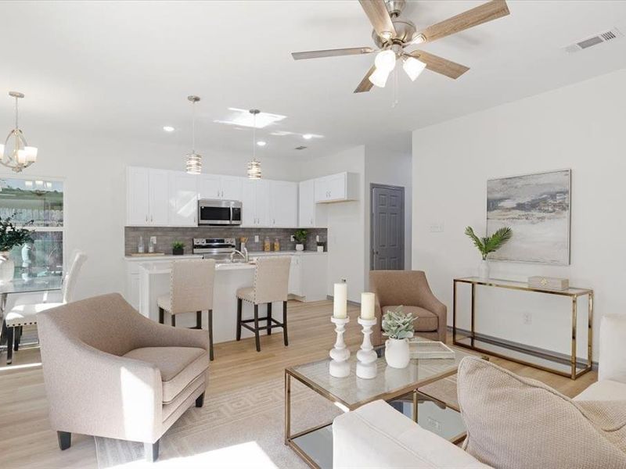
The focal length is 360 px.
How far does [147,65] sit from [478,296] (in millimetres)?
4334

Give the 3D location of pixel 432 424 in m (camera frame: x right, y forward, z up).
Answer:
(0.78, 2.39, -1.25)

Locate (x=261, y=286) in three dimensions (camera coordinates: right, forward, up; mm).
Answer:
(-564, 3980, -571)

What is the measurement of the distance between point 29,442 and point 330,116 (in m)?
4.14

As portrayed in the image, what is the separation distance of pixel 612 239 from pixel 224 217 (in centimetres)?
526

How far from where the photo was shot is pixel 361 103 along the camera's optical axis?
4.12m

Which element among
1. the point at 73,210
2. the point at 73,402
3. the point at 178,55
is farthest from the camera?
the point at 73,210

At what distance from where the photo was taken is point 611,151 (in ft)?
11.2

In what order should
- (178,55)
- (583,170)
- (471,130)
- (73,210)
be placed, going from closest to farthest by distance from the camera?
(178,55), (583,170), (471,130), (73,210)

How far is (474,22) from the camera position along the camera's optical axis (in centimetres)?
198

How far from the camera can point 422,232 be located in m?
5.18

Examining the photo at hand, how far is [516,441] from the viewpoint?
2.69 ft

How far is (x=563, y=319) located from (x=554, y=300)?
195 mm

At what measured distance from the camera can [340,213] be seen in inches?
265

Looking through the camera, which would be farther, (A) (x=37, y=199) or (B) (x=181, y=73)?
(A) (x=37, y=199)

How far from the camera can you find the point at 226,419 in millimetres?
2542

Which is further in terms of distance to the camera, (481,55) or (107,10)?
(481,55)

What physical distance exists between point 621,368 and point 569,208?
2.10 m

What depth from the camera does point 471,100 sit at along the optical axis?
4.04 m

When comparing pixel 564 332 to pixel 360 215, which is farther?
pixel 360 215

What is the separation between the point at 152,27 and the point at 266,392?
2.91 metres

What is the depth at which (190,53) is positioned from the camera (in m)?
2.95

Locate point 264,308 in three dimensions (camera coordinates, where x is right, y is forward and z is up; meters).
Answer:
(-0.62, 4.55, -0.93)
